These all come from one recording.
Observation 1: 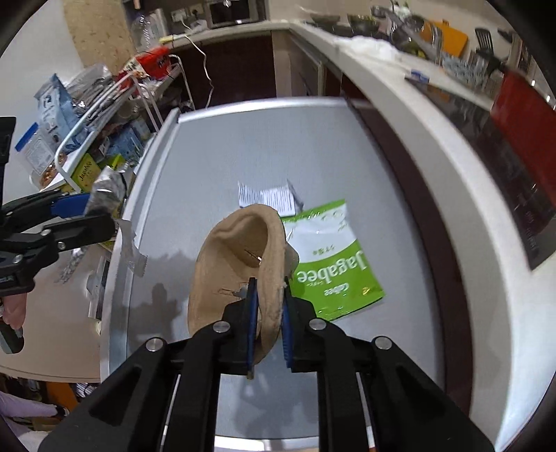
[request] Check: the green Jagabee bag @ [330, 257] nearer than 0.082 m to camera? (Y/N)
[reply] N
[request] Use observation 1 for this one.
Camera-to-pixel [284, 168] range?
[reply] 0.284 m
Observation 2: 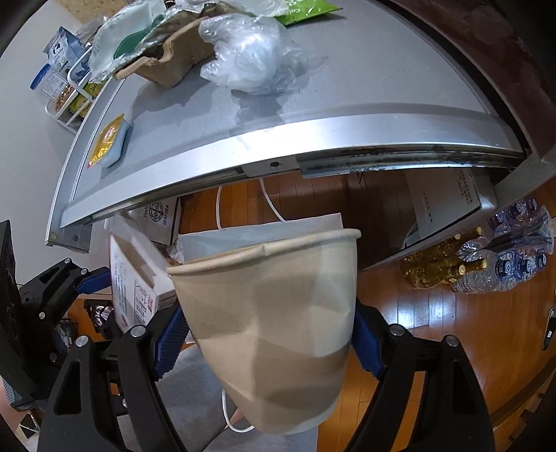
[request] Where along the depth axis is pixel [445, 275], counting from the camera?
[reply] 0.468 m
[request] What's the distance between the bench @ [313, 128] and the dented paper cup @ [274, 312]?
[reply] 0.074 m
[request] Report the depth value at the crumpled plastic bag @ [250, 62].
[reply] 0.078 m
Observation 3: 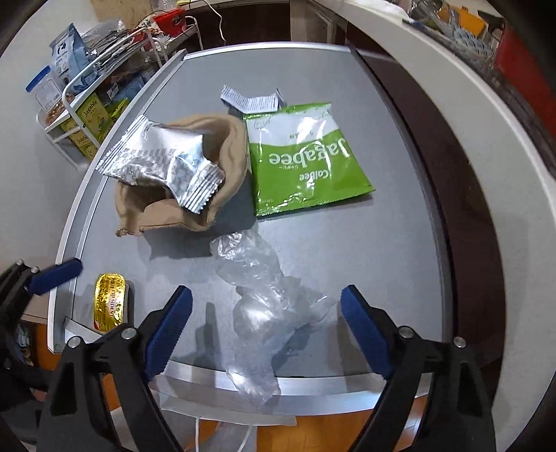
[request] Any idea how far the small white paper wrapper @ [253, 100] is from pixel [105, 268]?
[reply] 0.241 m
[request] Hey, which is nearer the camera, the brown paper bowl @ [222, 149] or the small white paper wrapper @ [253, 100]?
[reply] the brown paper bowl
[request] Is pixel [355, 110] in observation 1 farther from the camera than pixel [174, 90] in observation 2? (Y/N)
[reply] Y
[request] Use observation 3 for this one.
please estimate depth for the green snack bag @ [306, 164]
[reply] 0.167 m
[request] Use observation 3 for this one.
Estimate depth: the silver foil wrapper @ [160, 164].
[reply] 0.121 m
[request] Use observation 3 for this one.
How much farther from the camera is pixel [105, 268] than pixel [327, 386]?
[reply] 0.046 m
